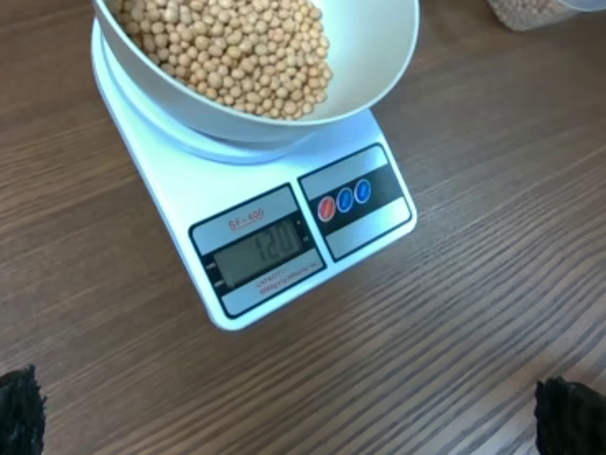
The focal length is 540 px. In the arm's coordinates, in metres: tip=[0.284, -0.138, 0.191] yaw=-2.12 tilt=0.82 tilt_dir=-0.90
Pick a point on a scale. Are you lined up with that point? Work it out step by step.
Scale: at (280, 211)
Going straight down, the gripper lands at: (164, 385)
Gap right in the picture ~ 0.056 m
Gap up in the picture ~ 0.095 m
Picture right, in the arm's axes = (cos(yaw), sin(yaw)) = (cos(-2.12), sin(-2.12)) = (-0.522, -0.853)
Picture up, in the arm's axes = (-sin(yaw), cos(yaw)) = (0.853, -0.522)
Move = gap right * picture right + gap up * picture up = 0.056 * (-0.522, -0.853) + 0.095 * (0.853, -0.522) = (0.052, -0.097) m
Goal = tip + move = (0.284, -0.138) + (0.052, -0.097) = (0.336, -0.235) m
Distance to move = sqrt(0.052**2 + (-0.097)**2) = 0.110 m
Lined up (within 0.02 m)? 0.110 >= 0.02, so no
